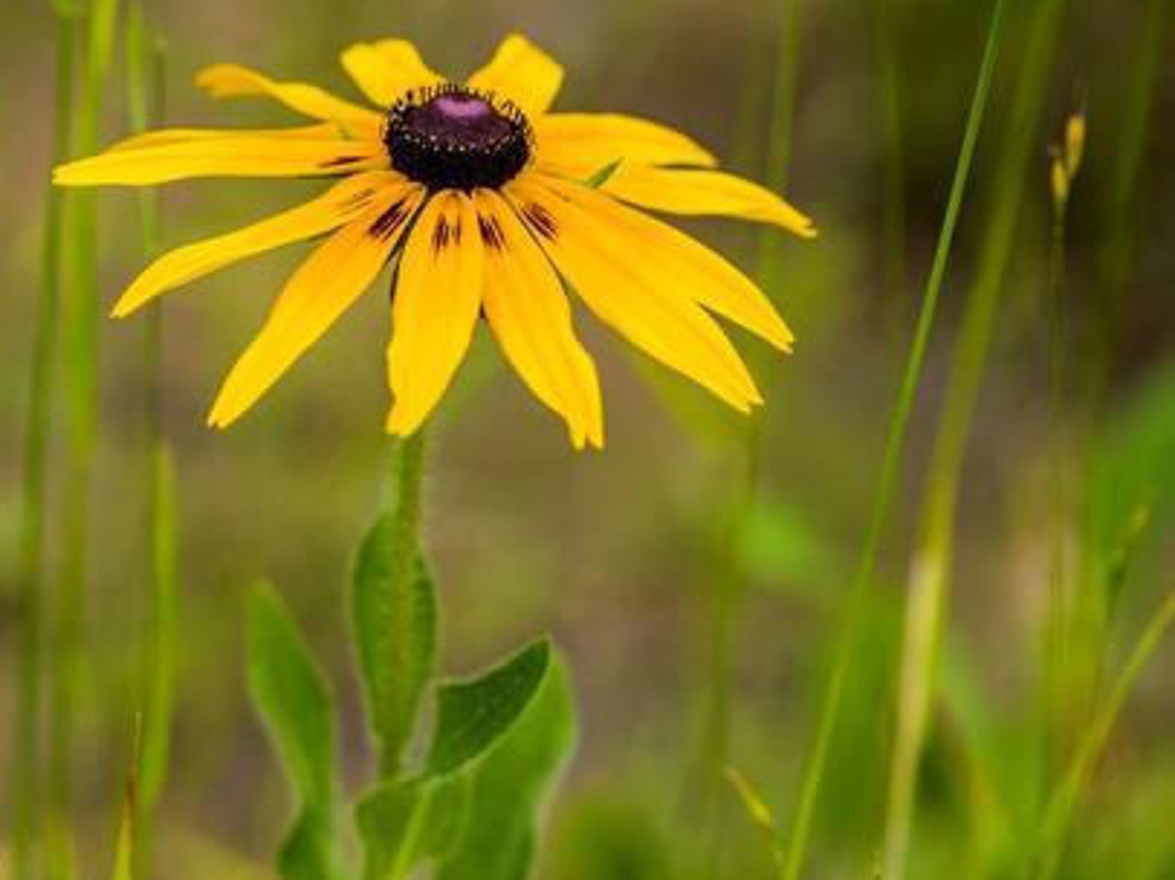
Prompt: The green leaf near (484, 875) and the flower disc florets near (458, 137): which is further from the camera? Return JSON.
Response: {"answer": "green leaf"}

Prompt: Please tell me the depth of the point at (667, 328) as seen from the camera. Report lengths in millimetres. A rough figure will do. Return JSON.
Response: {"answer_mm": 325}

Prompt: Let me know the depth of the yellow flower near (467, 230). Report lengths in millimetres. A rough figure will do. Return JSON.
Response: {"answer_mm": 337}

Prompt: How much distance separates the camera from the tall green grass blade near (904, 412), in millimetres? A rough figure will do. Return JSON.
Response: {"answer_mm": 351}

